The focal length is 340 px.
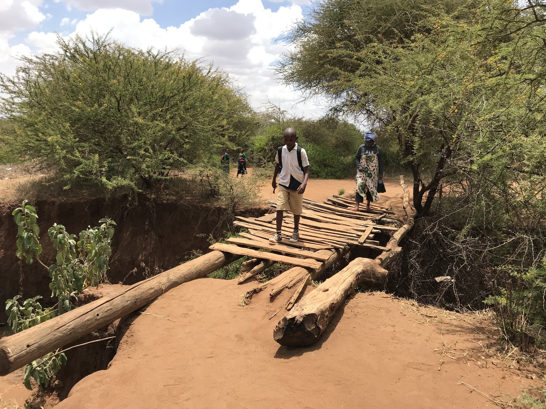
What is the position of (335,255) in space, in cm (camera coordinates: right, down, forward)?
(96, 79, 531)

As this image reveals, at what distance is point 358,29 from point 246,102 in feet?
35.0

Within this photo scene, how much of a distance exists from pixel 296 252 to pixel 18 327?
374 cm

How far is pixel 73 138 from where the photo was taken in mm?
8352

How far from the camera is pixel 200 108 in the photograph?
9273mm

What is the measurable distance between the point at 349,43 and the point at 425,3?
2.88 m

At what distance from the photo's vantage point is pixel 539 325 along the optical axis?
3.44 meters

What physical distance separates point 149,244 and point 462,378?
7.89m

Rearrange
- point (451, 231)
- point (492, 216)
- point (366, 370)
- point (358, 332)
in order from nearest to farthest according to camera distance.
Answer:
point (366, 370) < point (358, 332) < point (492, 216) < point (451, 231)

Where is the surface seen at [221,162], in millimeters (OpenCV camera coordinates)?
(-1820, -1491, 12164)

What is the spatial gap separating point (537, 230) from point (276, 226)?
386cm

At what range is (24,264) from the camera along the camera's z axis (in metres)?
8.80

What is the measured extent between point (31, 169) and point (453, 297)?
1112 cm

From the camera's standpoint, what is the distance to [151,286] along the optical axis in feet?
14.4

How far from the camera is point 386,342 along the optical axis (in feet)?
10.8

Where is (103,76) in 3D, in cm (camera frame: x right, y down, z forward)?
(-414, -313, 838)

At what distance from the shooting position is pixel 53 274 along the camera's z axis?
15.3ft

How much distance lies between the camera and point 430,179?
8.00 m

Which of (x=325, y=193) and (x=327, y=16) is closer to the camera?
(x=325, y=193)

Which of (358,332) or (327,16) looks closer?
(358,332)

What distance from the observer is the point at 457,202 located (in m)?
5.80

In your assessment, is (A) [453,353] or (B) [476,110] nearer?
(A) [453,353]

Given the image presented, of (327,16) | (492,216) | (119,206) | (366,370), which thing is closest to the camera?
(366,370)
